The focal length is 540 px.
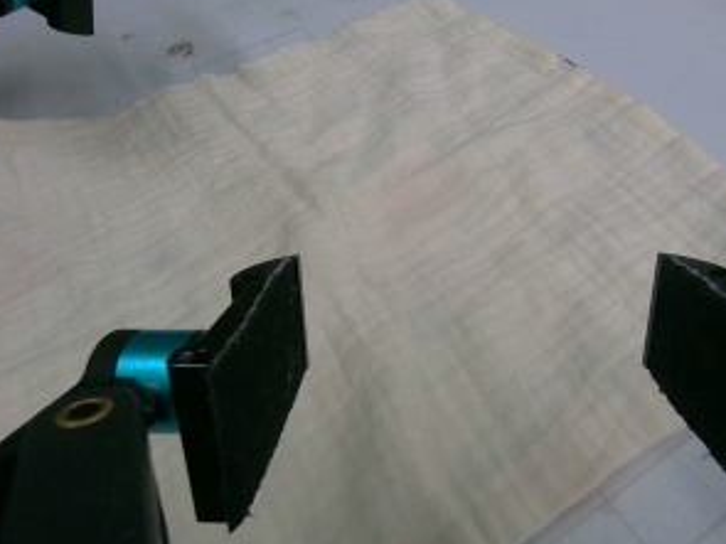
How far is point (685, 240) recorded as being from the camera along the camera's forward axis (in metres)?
0.184

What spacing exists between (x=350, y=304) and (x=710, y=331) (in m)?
0.128

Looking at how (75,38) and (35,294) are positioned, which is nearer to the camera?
(35,294)

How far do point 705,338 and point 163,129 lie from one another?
27.8cm

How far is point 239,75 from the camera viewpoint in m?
0.316

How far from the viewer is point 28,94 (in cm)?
34.4

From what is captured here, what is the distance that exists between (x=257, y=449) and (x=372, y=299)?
4.53 inches

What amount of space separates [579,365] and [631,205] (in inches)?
3.02

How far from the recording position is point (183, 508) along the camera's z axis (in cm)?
15.8

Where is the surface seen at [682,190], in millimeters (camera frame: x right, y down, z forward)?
(127, -32, 199)

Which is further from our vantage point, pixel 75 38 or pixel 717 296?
pixel 75 38

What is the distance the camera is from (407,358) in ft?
0.574

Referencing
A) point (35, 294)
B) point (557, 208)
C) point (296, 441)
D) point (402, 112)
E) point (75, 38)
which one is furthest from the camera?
point (75, 38)

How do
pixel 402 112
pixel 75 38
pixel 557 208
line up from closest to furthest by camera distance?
pixel 557 208, pixel 402 112, pixel 75 38

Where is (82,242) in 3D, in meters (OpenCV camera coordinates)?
(-0.120, -0.013, 0.244)

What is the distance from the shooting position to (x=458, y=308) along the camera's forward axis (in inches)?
7.22

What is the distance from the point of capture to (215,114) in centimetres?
29.3

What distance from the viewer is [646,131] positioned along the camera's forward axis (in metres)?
0.225

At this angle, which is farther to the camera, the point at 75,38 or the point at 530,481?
the point at 75,38

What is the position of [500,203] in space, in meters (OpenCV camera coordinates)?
(0.056, -0.028, 0.212)

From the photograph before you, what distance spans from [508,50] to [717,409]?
0.835ft

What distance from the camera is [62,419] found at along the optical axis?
0.065 metres

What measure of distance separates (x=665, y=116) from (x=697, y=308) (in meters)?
0.184
